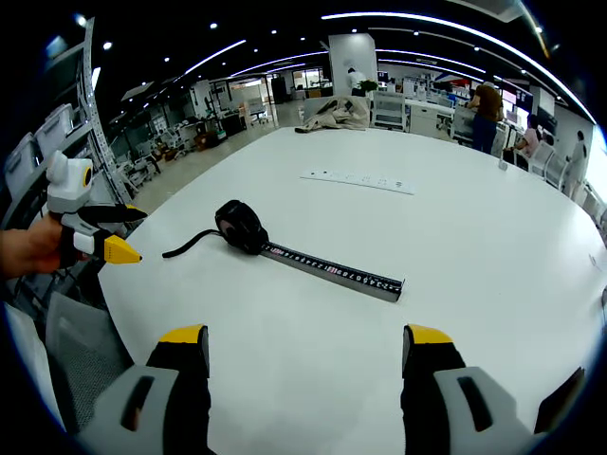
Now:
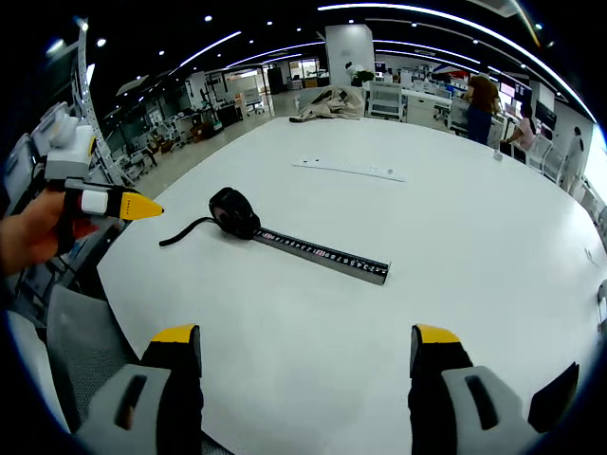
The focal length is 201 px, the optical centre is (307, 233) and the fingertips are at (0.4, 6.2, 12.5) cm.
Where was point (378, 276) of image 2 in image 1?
[391, 294]
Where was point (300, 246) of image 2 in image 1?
[310, 263]
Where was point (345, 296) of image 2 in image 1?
[358, 314]
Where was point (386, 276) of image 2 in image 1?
[400, 293]
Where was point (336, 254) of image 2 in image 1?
[348, 271]
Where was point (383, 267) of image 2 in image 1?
[397, 285]
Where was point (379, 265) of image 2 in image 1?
[393, 283]
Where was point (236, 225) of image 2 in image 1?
[243, 239]
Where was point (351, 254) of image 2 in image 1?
[364, 271]
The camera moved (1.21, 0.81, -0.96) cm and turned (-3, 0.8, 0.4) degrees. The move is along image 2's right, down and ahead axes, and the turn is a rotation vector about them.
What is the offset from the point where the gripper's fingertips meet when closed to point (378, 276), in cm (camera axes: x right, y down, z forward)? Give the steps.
Match in image 1: (391, 294)
Lens distortion: small
With the camera's turn undone = (391, 294) rotated by (3, -0.8, -0.4) degrees = (387, 282)
Shift in x = 387 - 378 = 9 px, too small to triangulate
Estimated depth ≈ 25.4 cm
Right of the camera ≈ 9.5 cm
Down from the camera ≈ 5.8 cm
From the fingertips = (right, down, depth) - fingertips = (9.5, 5.8, 25.4) - (0.4, 6.2, 12.5) = (9.1, -0.4, 12.9) cm
Would closing now pinch that exact spot? no
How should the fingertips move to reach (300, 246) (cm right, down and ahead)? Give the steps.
Match in image 1: (310, 263)
Lens distortion: small
With the camera's turn undone = (310, 263) rotated by (3, -0.8, -0.4) degrees = (307, 252)
Shift in x = 307 - 300 = 7 px, too small to triangulate
Estimated depth ≈ 31.1 cm
Right of the camera = (x - centre x) * depth / focal length = (300 - 307) * 31.1 / 201 = -1.1 cm
Down from the camera = (y - centre y) * depth / focal length = (246 - 233) * 31.1 / 201 = 2.0 cm
From the fingertips = (right, down, depth) - fingertips = (-1.1, 2.0, 31.1) - (0.4, 6.2, 12.5) = (-1.5, -4.2, 18.6) cm
Would closing now pinch that exact spot? no
